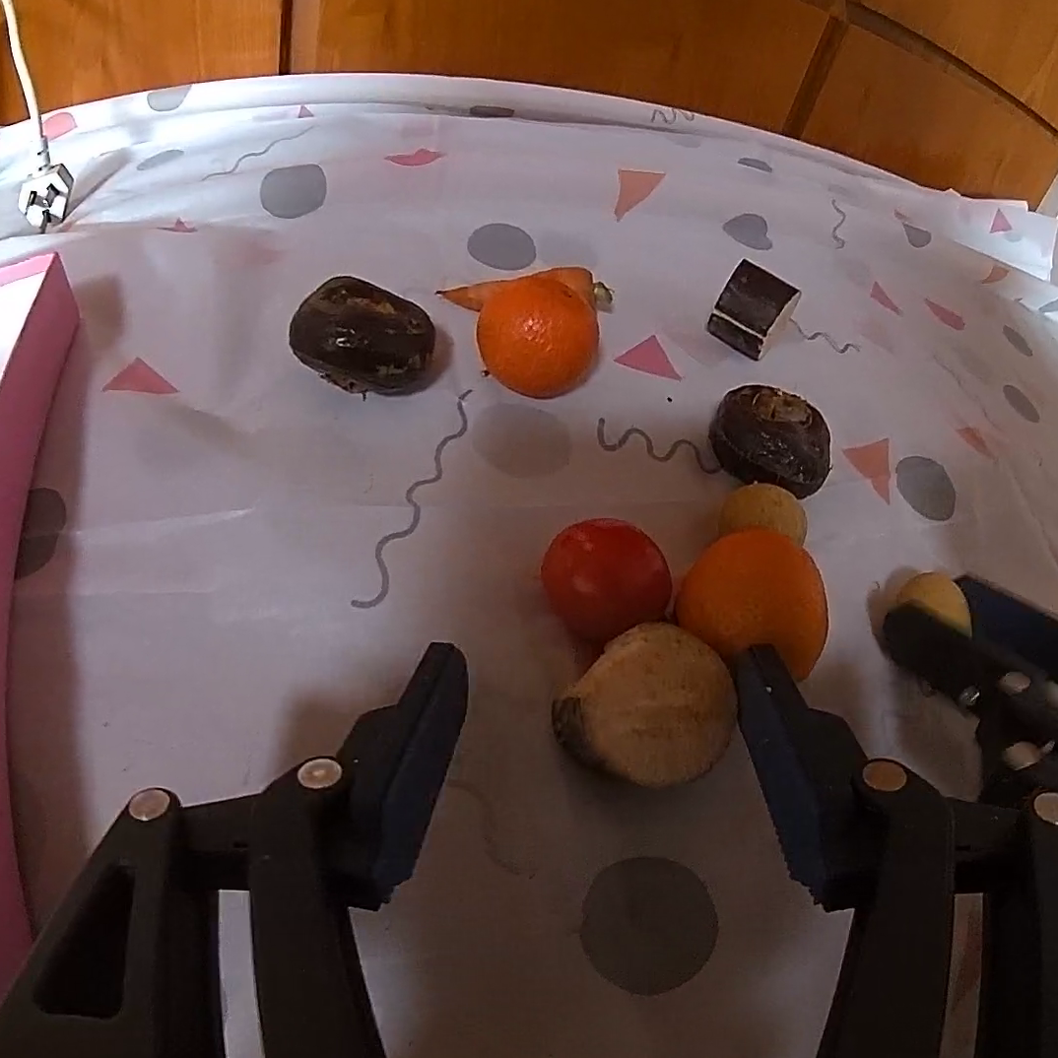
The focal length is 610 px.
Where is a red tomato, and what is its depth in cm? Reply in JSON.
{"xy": [604, 576], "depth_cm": 13.6}
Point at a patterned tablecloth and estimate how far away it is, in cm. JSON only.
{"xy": [259, 559], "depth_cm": 13.0}
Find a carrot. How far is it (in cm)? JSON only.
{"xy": [505, 289], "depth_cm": 17.9}
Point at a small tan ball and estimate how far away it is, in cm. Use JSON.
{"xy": [762, 512], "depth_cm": 16.2}
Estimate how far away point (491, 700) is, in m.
0.127
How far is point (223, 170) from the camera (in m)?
0.240
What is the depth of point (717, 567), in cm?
13.2
